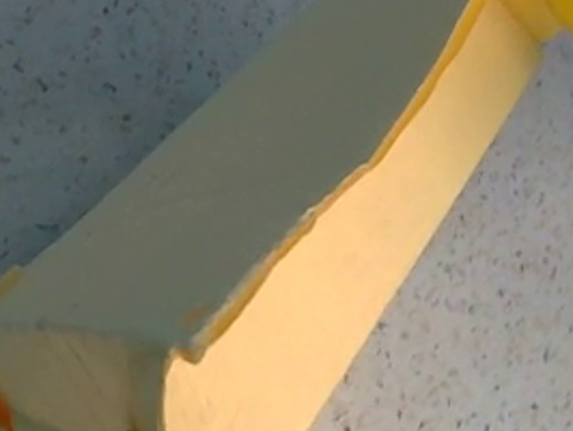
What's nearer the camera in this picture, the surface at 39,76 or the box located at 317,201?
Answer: The box located at 317,201
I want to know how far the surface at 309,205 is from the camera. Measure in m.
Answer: 0.101m
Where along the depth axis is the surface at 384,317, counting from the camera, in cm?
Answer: 28.7cm
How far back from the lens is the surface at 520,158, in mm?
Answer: 356mm
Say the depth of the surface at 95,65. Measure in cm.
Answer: 25.0cm
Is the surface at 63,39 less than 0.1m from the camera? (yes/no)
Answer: No
